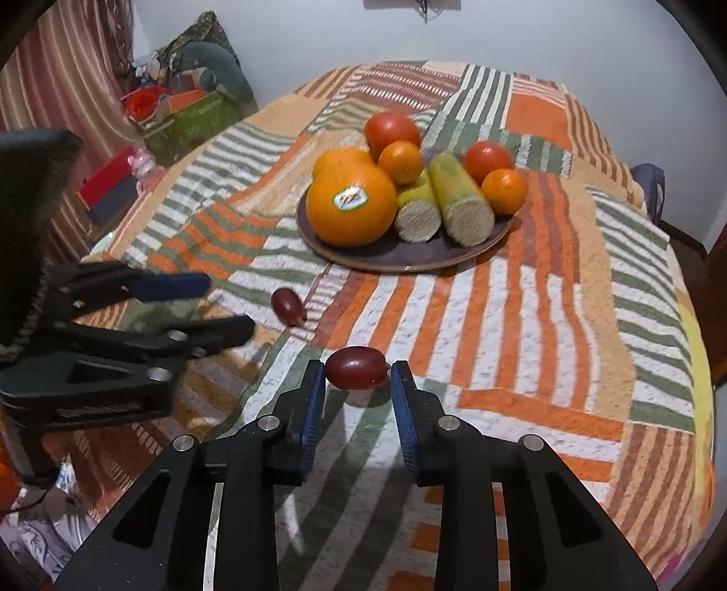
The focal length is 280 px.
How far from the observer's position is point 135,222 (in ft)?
0.970

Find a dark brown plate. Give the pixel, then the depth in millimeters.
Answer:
(409, 261), 190 millimeters

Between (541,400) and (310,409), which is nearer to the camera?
(310,409)

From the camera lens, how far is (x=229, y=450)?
64 mm

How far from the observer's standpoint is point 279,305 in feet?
0.557

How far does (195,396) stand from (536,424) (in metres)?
0.189

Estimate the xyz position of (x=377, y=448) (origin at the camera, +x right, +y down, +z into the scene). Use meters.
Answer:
(0.007, 0.071, 0.118)

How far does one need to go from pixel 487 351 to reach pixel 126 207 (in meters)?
1.127

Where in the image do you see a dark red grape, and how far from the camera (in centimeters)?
(287, 307), 16.8 centimeters

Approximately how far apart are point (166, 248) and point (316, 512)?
261 mm

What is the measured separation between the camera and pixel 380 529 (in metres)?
0.085

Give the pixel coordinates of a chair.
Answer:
[649, 183]

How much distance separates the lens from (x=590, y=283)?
0.168 meters

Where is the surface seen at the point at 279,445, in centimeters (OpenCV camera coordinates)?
(-2.3, 4.1, 6.8)

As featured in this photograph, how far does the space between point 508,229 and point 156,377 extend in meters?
0.225

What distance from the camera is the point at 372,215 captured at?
7.09 inches

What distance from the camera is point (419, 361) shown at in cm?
14.6

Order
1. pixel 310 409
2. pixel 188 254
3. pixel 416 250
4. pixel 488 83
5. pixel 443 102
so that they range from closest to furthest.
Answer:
pixel 310 409 → pixel 416 250 → pixel 188 254 → pixel 443 102 → pixel 488 83

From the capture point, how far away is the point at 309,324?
0.171 meters

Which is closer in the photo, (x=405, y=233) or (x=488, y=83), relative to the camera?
(x=405, y=233)
